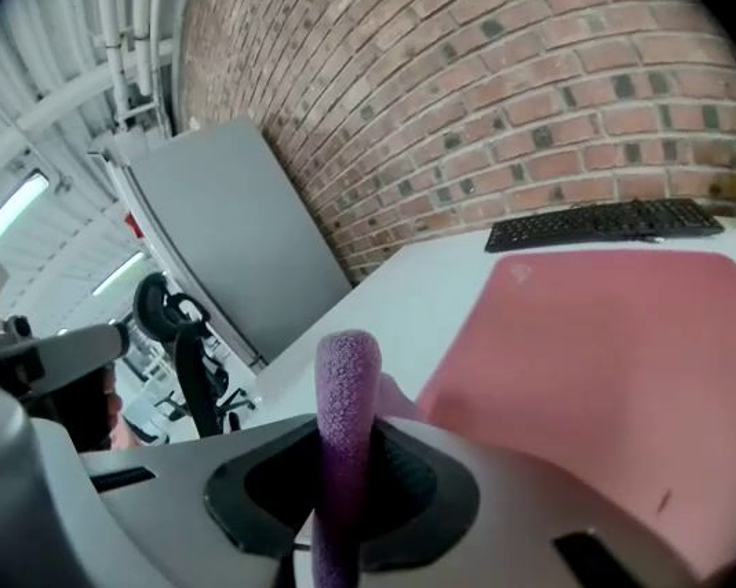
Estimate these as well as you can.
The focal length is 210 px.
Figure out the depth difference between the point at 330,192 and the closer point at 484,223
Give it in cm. 26.1 cm
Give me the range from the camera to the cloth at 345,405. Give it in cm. 8.1 cm
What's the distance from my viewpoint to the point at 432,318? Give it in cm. 30.3 cm
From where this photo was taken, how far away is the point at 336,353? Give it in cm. 9.0 cm
